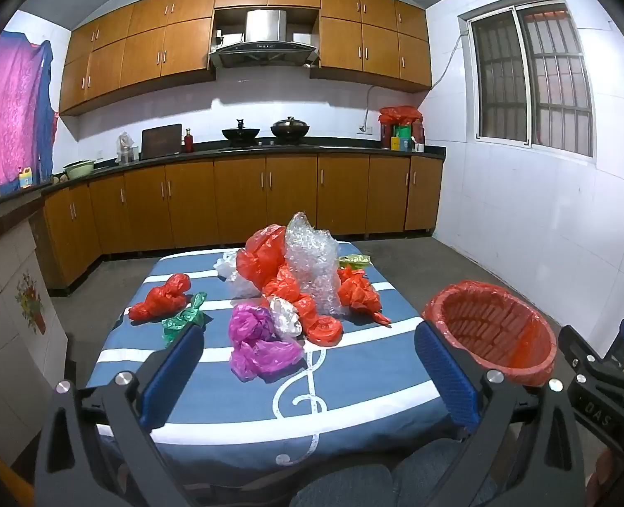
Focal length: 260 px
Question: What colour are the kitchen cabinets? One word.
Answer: Brown

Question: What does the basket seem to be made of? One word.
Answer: Plastic

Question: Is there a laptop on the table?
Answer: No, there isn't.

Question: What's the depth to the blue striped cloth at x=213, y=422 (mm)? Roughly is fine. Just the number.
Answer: 222

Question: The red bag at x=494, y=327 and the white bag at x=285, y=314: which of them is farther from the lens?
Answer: red bag

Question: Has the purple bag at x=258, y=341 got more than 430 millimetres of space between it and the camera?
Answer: nope

